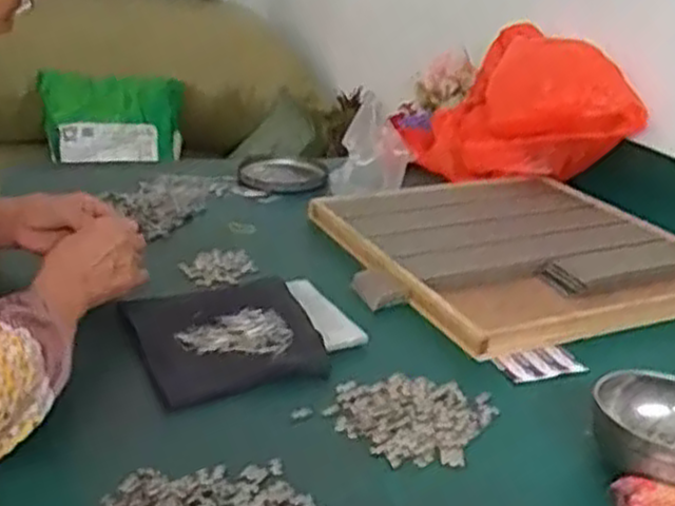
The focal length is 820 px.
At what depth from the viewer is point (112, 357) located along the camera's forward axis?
2.603ft

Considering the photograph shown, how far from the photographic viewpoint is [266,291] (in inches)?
36.62

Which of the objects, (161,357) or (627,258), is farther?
(627,258)

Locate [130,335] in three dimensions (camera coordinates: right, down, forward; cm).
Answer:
(-21.0, 8.4, 82.6)

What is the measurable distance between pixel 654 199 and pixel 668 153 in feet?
0.23

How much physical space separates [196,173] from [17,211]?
1.438 ft

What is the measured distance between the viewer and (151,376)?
775 millimetres

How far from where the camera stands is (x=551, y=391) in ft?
2.59

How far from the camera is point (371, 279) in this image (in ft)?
3.10

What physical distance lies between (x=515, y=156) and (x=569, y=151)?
7.9 centimetres

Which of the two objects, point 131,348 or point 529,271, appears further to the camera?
point 529,271

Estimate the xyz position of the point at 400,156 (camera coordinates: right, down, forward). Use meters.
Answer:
(0.096, -0.149, 1.271)

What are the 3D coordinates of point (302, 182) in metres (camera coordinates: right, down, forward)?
(-0.055, -0.108, 1.261)

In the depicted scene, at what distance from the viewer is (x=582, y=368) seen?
82.9 centimetres

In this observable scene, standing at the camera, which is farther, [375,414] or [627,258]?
[627,258]

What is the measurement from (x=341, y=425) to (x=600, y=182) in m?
0.72

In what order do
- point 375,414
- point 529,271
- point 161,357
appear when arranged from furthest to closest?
point 529,271, point 161,357, point 375,414

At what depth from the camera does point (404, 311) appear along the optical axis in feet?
3.01

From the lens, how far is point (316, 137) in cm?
232.7

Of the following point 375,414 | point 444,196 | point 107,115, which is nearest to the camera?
point 375,414

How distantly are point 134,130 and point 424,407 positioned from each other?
1638mm

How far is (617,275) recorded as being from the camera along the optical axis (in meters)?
0.99

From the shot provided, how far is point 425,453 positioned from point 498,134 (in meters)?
0.70
